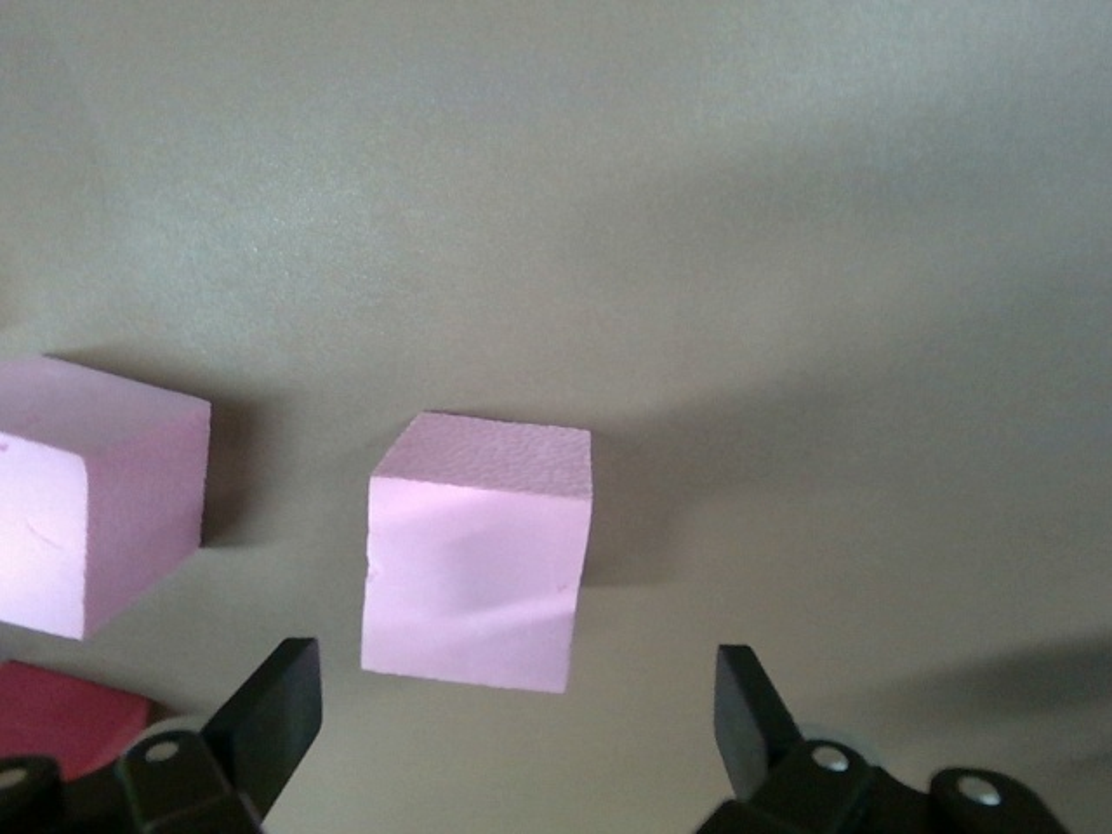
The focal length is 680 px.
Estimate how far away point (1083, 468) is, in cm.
23.1
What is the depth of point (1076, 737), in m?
0.263
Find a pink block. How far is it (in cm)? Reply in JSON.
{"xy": [480, 503], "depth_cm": 17.8}
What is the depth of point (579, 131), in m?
0.206
